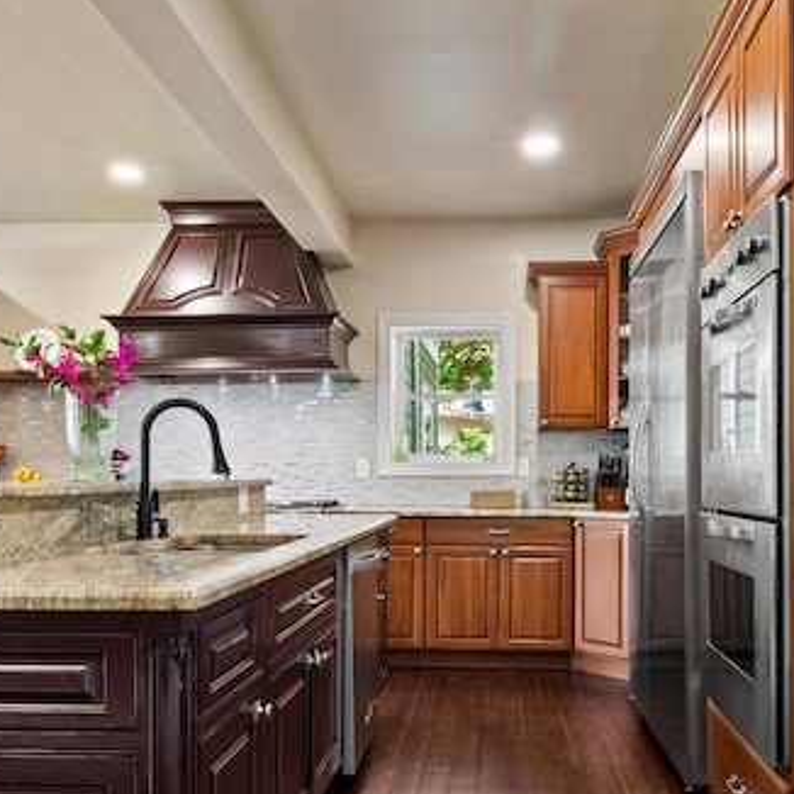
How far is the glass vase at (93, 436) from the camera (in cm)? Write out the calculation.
Opposite edges: (71, 390), (76, 481)
True size ≈ 26.8 cm
Apparent size = sqrt((76 - 71)^2 + (481 - 390)^2) = 91 px
Focal length ≈ 760 px
Depth = focal length * true size / apparent size = 760 * 26.8 / 91 = 223.8 cm
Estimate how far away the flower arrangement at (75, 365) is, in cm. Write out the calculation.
Opposite edges: (0, 342), (135, 355)
True size ≈ 39.5 cm
Apparent size = sqrt((135 - 0)^2 + (355 - 342)^2) = 136 px
Depth = focal length * true size / apparent size = 760 * 39.5 / 136 = 220.7 cm
